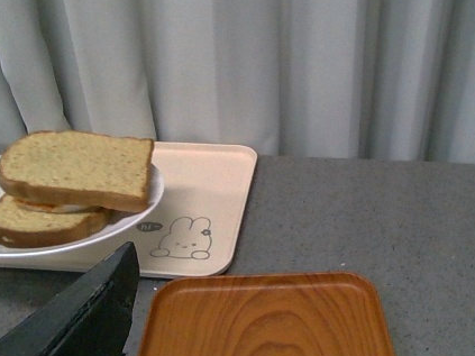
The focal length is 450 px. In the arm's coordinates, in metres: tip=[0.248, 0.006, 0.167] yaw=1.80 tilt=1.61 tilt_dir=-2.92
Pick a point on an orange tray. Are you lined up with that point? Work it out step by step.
Orange tray: pixel (280, 344)
Where the gripper would land if lowered vertically: below the image
Gap right in the image: about -0.014 m
Gap up in the image: about 0.196 m
Image right, in the arm's axes = (cos(yaw), sin(yaw)) = (cos(1.80), sin(1.80)) = (-0.227, 0.974)
Image up, in the arm's axes = (-sin(yaw), cos(yaw)) = (-0.974, -0.227)
Move = gap right * image right + gap up * image up = -0.014 * (-0.227, 0.974) + 0.196 * (-0.974, -0.227) = (-0.188, -0.058) m
Goal = tip + move = (0.248, 0.006) + (-0.188, -0.058) = (0.060, -0.052) m
Length of the move = sqrt((-0.188)^2 + (-0.058)^2) = 0.197 m
Lined up (within 0.02 m)? 0.197 >= 0.02, so no
